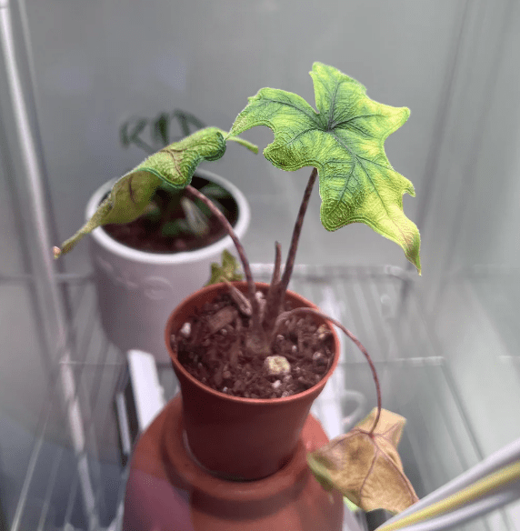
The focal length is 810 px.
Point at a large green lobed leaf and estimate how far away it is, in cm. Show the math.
Position in the image: (340, 152)
Edge pixels: (273, 88), (420, 270)
Size in the image = sqrt((420 - 273)^2 + (270 - 88)^2) = 234 px
Real size: about 8.5 cm
Distance = focal length * real size / size in the image = 810 * 8.5 / 234 = 29.4 cm
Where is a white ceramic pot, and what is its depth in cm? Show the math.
Position in the image: (150, 278)
Edge pixels: (103, 327), (235, 187)
Size in the image = sqrt((235 - 103)^2 + (327 - 187)^2) = 192 px
Real size: about 11.8 cm
Distance = focal length * real size / size in the image = 810 * 11.8 / 192 = 49.8 cm
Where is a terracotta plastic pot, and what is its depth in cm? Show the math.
Position in the image: (240, 418)
Edge pixels: (198, 291), (264, 476)
Size in the image = sqrt((264 - 198)^2 + (476 - 291)^2) = 196 px
Real size: about 8.6 cm
Distance = focal length * real size / size in the image = 810 * 8.6 / 196 = 35.5 cm
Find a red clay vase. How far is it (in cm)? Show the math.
Position in the image: (217, 497)
Edge pixels: (128, 477), (341, 501)
Size in the image = sqrt((341 - 128)^2 + (501 - 477)^2) = 214 px
Real size: about 9.8 cm
Distance = focal length * real size / size in the image = 810 * 9.8 / 214 = 37.1 cm
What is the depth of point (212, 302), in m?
0.387
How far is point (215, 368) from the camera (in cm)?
35.8
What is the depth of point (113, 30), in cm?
46.2
